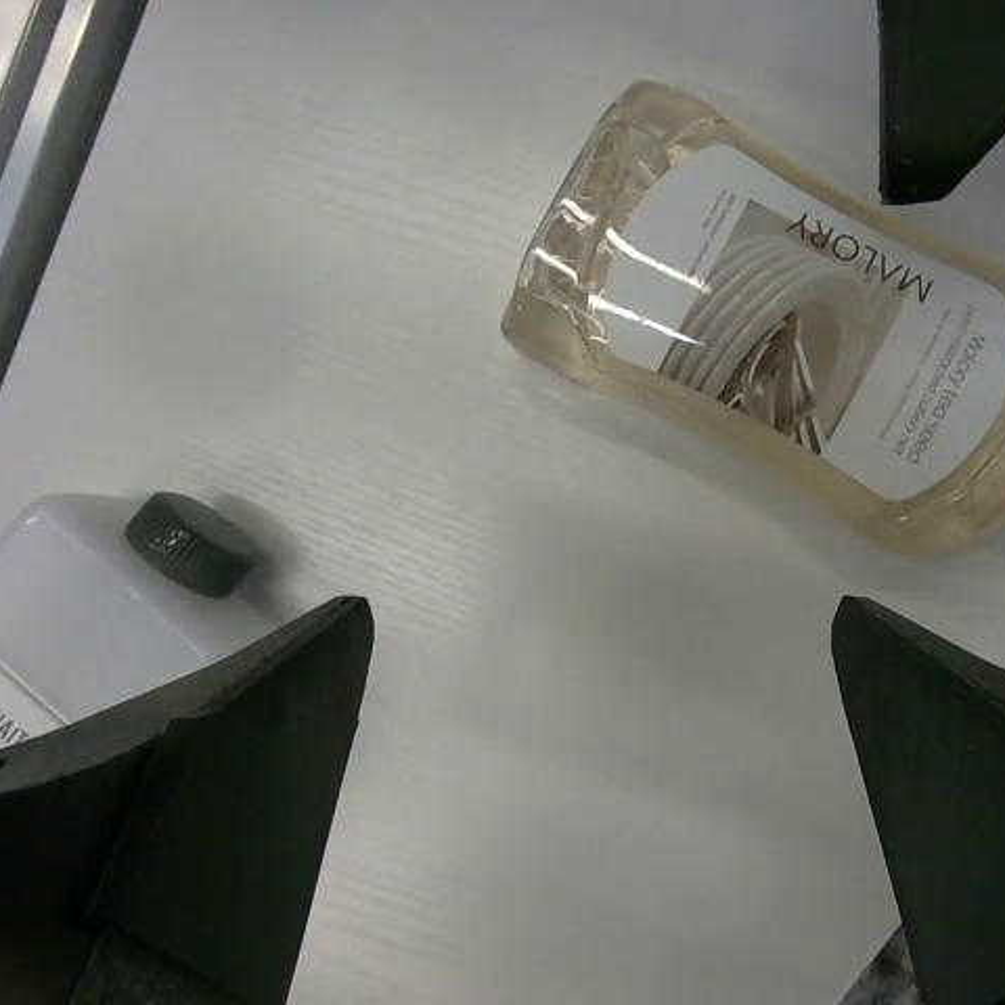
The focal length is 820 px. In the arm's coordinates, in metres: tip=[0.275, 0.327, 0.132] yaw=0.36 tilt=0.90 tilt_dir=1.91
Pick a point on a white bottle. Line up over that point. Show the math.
White bottle: at (103, 597)
Spot straight below the gripper: (592, 581)
Error right in the image ≈ -0.137 m
Error up in the image ≈ -0.002 m
Image right, in the arm's axes = (cos(yaw), sin(yaw)) = (cos(0.36), sin(0.36)) = (0.936, 0.352)
Image up, in the arm's axes = (-sin(yaw), cos(yaw)) = (-0.352, 0.936)
Move = error right × image right + error up × image up = -0.137 × (0.936, 0.352) + (-0.002) × (-0.352, 0.936) = (-0.128, -0.050) m
Target = tip + move = (0.275, 0.327) + (-0.128, -0.050) = (0.147, 0.277) m
Length of the move = √((-0.128)² + (-0.050)²) = 0.137 m
Already lined up (within 0.02 m)? 0.137 ≥ 0.02, so no
